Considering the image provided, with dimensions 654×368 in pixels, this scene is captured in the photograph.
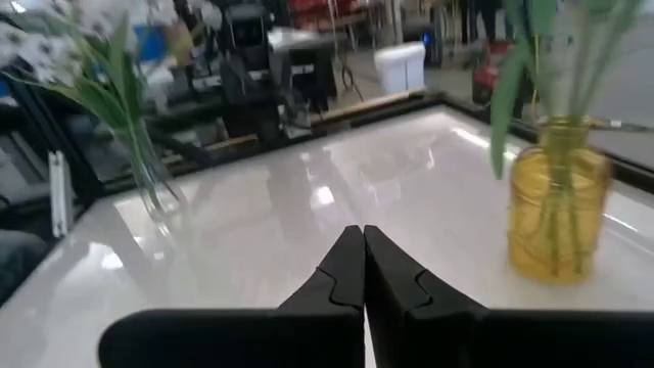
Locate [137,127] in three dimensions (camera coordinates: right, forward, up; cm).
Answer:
(-27.0, 45.4, 8.2)

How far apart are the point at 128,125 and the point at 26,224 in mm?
383

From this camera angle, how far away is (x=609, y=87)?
2731 millimetres

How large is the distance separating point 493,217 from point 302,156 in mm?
351

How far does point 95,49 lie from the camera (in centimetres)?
36.9

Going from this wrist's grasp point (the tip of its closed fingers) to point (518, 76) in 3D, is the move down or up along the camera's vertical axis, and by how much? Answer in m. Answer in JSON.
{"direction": "up", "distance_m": 0.101}

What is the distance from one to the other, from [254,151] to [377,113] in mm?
263

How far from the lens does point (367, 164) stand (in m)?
0.527

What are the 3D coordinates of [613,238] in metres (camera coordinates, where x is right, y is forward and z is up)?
(0.254, 0.292, -0.047)

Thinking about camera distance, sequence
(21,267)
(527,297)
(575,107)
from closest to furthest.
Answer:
1. (575,107)
2. (527,297)
3. (21,267)

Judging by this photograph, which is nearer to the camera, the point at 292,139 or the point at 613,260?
the point at 613,260

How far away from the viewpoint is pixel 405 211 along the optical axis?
0.395 metres

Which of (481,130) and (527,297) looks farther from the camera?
(481,130)

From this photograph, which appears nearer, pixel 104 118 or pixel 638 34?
pixel 104 118

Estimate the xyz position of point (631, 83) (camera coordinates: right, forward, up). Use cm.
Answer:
(248.5, 269.7, 85.3)

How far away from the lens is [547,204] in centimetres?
24.5

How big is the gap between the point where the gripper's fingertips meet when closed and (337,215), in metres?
0.310

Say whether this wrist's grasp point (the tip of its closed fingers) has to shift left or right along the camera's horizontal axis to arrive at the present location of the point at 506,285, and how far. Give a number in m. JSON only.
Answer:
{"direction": "right", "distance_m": 0.136}

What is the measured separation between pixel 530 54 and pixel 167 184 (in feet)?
1.647

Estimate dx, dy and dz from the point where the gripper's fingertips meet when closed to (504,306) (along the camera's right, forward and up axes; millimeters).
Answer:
(125, 147, -76)

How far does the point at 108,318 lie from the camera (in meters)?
0.335

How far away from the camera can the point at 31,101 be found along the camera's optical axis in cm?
53.2

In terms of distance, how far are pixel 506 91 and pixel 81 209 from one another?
27.89 inches

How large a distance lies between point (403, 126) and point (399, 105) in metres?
0.083

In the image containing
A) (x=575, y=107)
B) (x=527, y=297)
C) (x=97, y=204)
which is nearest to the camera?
(x=575, y=107)

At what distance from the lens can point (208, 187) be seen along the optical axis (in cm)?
57.2

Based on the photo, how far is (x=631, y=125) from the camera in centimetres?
214.4
